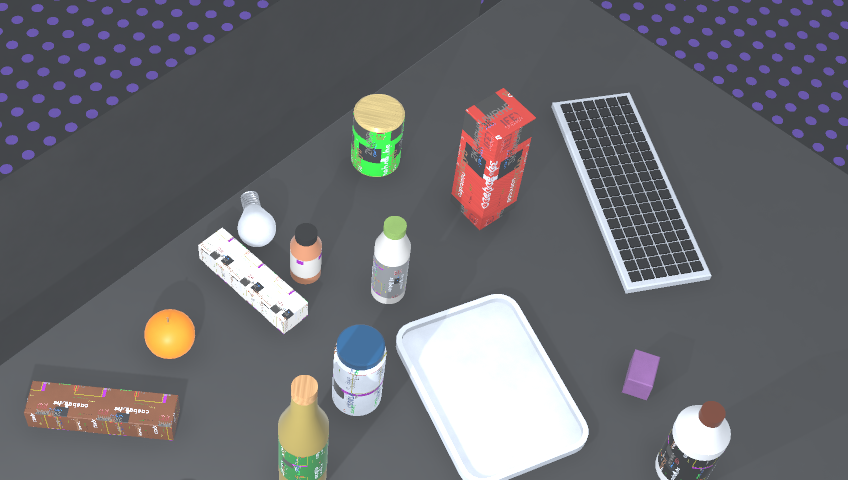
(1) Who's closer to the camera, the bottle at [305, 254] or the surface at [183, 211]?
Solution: the bottle at [305, 254]
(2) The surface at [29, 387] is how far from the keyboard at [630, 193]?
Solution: 0.90 meters
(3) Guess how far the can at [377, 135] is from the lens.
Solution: 1.82 meters
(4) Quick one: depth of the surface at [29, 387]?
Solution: 1.66 meters
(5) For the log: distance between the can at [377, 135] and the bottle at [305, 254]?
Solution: 0.22 meters
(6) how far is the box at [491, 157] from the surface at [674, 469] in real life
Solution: 0.48 meters
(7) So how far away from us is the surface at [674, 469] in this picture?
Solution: 1.62 meters
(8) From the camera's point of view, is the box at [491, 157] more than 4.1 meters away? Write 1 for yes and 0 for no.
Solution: 0
